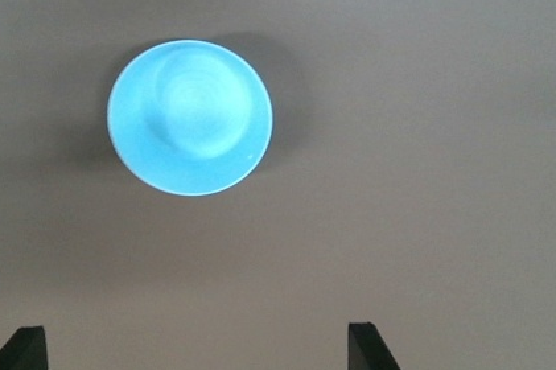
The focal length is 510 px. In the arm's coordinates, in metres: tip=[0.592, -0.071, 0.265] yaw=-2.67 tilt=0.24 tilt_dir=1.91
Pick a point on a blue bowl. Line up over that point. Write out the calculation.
Blue bowl: at (189, 105)
Where the gripper would land: (224, 106)
Error right in the image: about -0.030 m
Error up in the image: about 0.002 m
Image right, in the arm's axes = (cos(yaw), sin(yaw)) = (cos(-2.67), sin(-2.67)) = (-0.891, -0.454)
Image up, in the arm's axes = (-sin(yaw), cos(yaw)) = (0.454, -0.891)
Move = error right * image right + error up * image up = -0.030 * (-0.891, -0.454) + 0.002 * (0.454, -0.891) = (0.028, 0.012) m
Goal = tip + move = (0.592, -0.071) + (0.028, 0.012) = (0.620, -0.059) m
Distance to move = sqrt(0.028^2 + 0.012^2) = 0.030 m
Lined up before moving (within 0.02 m)? 0.030 >= 0.02, so no
